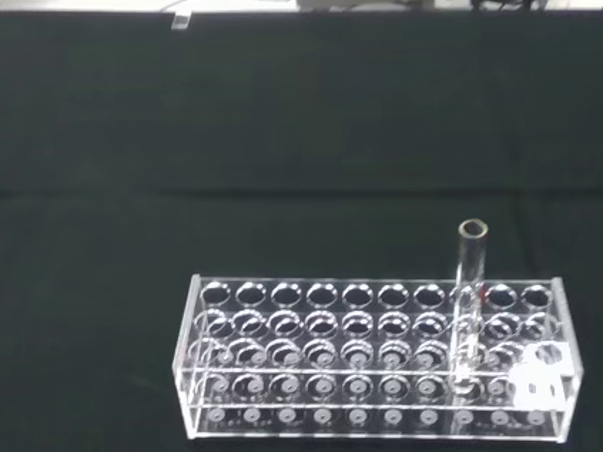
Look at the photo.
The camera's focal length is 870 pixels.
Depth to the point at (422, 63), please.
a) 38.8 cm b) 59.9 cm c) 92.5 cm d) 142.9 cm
c)
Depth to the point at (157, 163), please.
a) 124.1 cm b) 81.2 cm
b)
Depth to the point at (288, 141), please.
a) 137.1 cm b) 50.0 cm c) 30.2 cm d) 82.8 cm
d)
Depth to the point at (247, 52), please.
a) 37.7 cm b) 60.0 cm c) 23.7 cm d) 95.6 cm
d)
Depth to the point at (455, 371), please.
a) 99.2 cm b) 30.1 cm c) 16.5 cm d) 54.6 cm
d)
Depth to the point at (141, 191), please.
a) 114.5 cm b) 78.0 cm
b)
